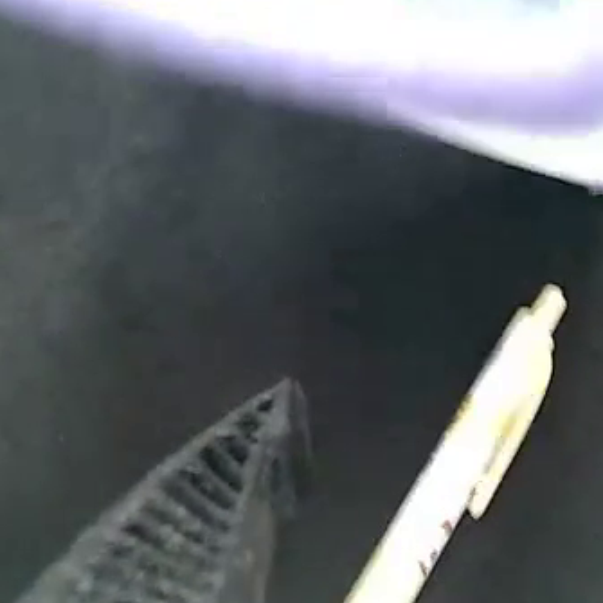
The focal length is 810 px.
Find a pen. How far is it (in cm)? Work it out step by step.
Location: (481, 422)
Opposite edges: (400, 504), (451, 535)
Size in the image = sqrt((451 - 400)^2 + (535 - 504)^2) = 60 px
Real size: about 1.4 cm
Depth = focal length * real size / size in the image = 810 * 1.4 / 60 = 18.9 cm
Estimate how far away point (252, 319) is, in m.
0.217
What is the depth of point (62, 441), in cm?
20.0
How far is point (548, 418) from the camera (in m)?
0.211
